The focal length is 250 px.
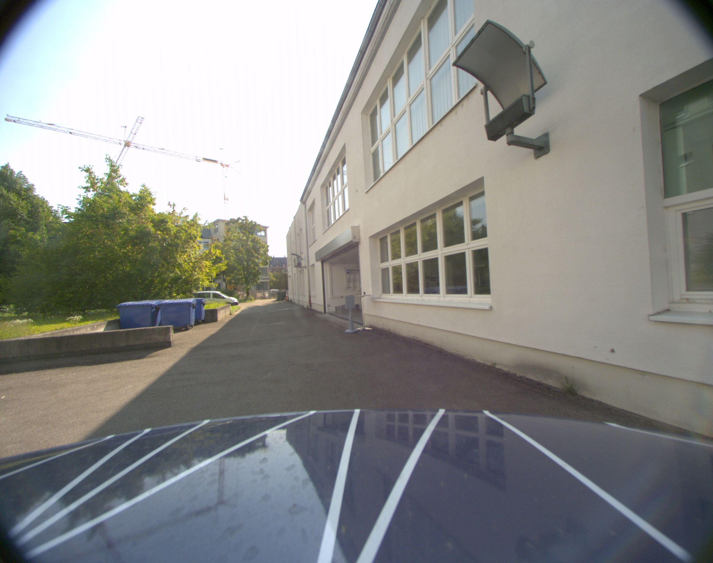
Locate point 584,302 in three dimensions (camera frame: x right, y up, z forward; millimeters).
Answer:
(2529, -204, 2801)

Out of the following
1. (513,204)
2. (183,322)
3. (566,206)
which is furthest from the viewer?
(183,322)

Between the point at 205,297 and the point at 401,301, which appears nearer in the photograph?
the point at 401,301

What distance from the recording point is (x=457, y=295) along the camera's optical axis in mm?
10024

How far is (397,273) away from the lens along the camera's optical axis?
9747 millimetres

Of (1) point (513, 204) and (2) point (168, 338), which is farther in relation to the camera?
(2) point (168, 338)

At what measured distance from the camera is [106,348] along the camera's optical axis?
6244mm

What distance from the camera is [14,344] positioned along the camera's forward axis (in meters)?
6.28

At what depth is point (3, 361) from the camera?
561cm

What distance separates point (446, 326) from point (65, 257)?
18.3 meters

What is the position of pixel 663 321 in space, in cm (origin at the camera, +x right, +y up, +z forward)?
(286, -35, 234)

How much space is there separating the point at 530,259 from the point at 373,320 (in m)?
5.72

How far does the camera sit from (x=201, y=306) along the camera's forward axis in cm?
1262

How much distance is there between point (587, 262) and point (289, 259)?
3258 cm

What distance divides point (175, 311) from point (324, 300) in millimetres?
7348

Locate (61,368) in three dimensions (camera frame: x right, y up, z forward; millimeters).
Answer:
(-6712, -1909, 5674)

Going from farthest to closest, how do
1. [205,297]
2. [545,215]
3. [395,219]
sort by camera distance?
[205,297], [395,219], [545,215]

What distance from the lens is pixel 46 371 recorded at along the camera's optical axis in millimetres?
5534

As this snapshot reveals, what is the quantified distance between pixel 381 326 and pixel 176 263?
1353 cm

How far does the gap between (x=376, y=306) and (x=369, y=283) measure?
0.88 m

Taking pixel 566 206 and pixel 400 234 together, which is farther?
pixel 400 234

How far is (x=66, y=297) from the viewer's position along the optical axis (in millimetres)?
12375

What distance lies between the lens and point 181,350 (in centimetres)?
748
